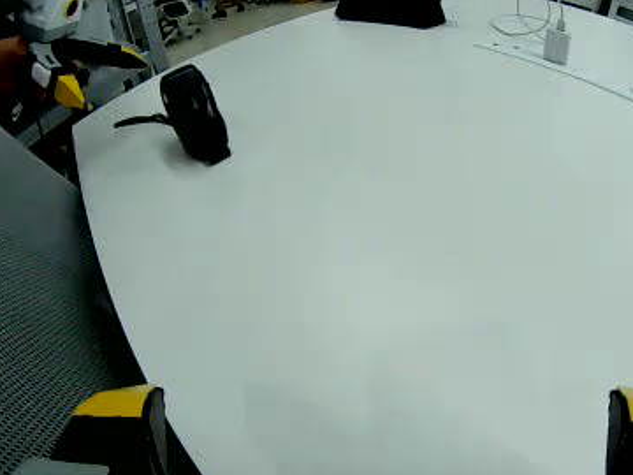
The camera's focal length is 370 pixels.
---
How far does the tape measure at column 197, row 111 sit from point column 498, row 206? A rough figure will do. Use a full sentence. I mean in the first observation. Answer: Point column 498, row 206 and the tape measure at column 197, row 111 are 28 cm apart.
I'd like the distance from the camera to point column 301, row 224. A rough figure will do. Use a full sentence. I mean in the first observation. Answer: The z-distance from the camera to point column 301, row 224 is 28 cm.
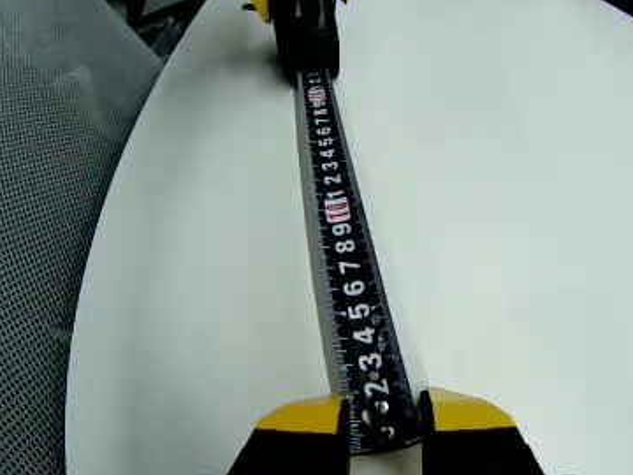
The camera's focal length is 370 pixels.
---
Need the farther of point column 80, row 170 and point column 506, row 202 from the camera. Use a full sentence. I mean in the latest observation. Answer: Checking point column 80, row 170 against point column 506, row 202, the farther from the camera turns out to be point column 80, row 170.
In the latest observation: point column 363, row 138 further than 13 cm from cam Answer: Yes
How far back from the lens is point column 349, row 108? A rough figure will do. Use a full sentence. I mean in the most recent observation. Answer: Looking through the camera, point column 349, row 108 is about 23 cm away.
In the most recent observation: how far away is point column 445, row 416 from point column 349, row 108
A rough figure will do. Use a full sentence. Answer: Taking depth into account, point column 349, row 108 and point column 445, row 416 are 20 cm apart.
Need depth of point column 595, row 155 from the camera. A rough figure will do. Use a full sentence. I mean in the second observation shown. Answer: Measured from the camera, point column 595, row 155 is 17 cm away.
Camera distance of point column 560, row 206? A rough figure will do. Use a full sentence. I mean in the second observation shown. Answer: The range from the camera to point column 560, row 206 is 16 cm.
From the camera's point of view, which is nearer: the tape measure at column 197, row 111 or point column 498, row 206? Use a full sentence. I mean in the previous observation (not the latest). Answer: Of the tape measure at column 197, row 111 and point column 498, row 206, the camera is closer to point column 498, row 206.
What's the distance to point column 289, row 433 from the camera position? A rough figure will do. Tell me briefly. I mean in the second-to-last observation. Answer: The depth of point column 289, row 433 is 17 cm.
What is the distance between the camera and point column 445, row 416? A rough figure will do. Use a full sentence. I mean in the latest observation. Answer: Measured from the camera, point column 445, row 416 is 9 cm away.
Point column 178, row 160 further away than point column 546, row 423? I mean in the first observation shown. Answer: Yes
